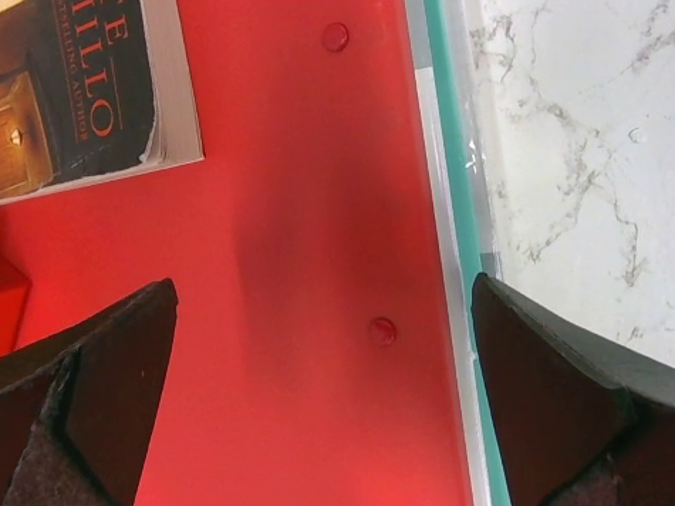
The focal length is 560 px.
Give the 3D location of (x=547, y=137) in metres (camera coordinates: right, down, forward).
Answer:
(0.071, -0.039, 0.186)

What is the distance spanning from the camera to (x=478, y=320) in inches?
5.70

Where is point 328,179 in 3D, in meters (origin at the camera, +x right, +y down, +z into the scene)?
(-0.003, -0.022, 0.166)

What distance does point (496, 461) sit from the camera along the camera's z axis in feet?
0.553

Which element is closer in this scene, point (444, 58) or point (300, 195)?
point (444, 58)

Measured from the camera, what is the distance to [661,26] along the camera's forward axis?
0.560ft

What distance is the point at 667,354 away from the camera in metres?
0.189

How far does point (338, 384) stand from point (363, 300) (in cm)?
3.0

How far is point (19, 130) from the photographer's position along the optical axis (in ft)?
0.660

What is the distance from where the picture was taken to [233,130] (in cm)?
17.9

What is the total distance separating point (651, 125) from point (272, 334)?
0.461 ft

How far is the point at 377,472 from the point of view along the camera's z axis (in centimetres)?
18.0

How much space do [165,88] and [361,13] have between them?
2.63 inches

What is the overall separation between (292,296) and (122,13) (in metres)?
0.105

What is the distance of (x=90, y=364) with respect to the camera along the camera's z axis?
96mm

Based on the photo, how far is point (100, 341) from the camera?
0.101 m

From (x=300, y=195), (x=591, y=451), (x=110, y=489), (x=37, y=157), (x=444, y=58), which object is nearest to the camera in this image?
(x=591, y=451)

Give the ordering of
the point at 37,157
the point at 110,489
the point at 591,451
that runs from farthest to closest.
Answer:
the point at 37,157 → the point at 110,489 → the point at 591,451

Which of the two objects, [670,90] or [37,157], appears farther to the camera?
[37,157]

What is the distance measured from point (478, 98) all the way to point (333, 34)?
61mm

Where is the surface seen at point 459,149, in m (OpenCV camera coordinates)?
(0.034, -0.029, 0.154)

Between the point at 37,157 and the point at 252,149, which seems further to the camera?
the point at 37,157

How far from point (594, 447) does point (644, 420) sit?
0.050ft
